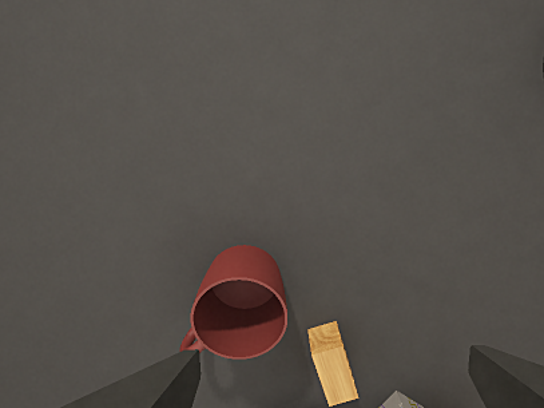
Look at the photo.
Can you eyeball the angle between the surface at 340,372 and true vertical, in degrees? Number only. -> 90
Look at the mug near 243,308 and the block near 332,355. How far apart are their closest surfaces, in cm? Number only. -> 5.1
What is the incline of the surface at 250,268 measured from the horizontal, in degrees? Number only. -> 88
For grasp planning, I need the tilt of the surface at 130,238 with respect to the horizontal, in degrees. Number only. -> 0
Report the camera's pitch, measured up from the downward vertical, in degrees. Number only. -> 17
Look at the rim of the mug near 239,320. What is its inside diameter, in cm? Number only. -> 7.4
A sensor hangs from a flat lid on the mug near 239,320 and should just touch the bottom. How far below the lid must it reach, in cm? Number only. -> 7.1
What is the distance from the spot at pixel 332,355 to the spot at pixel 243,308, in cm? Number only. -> 9.9
